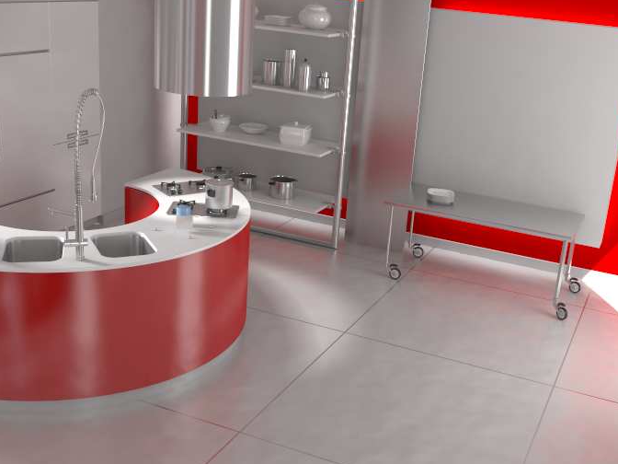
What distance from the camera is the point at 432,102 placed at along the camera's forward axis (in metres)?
7.11

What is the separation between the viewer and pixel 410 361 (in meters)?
5.51

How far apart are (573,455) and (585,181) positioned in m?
2.86

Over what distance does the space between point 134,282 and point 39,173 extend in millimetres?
2776

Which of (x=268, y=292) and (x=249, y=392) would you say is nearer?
(x=249, y=392)

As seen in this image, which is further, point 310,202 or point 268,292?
point 310,202

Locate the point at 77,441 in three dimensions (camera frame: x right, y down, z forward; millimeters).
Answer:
(-1232, 1117, 4420)

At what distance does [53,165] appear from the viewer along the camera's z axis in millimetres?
7041

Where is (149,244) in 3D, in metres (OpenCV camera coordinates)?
(-0.94, 0.07, 4.87)

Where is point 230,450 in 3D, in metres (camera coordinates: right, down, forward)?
(-0.42, 1.18, 4.41)

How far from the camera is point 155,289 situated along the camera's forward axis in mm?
4652

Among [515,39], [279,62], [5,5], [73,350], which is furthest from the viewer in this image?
[279,62]

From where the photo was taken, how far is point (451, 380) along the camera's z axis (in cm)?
529

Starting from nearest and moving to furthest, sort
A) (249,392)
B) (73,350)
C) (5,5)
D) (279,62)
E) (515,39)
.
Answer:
1. (73,350)
2. (249,392)
3. (5,5)
4. (515,39)
5. (279,62)

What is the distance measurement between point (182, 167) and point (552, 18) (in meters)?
3.69

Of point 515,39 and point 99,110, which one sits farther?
point 99,110

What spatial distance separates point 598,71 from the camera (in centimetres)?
644

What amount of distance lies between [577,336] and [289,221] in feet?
10.6

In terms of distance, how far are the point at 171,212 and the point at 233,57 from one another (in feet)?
3.54

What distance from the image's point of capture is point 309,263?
7.14 meters

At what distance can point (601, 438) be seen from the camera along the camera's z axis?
4.73 metres

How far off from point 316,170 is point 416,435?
362 centimetres

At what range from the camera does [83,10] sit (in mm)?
6993
